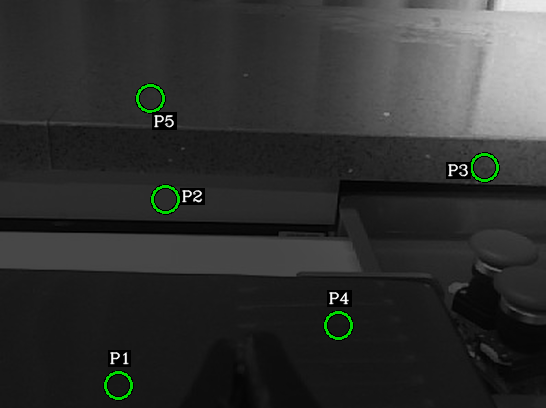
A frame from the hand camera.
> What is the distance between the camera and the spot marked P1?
27.9 cm
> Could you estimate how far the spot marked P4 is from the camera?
32.7 cm
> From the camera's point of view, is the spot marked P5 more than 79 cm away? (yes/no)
no
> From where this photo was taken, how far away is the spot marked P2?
53.5 cm
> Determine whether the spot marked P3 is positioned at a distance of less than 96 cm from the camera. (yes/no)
yes
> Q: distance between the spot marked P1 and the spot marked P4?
10.8 cm
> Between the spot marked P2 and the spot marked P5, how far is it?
8.8 cm
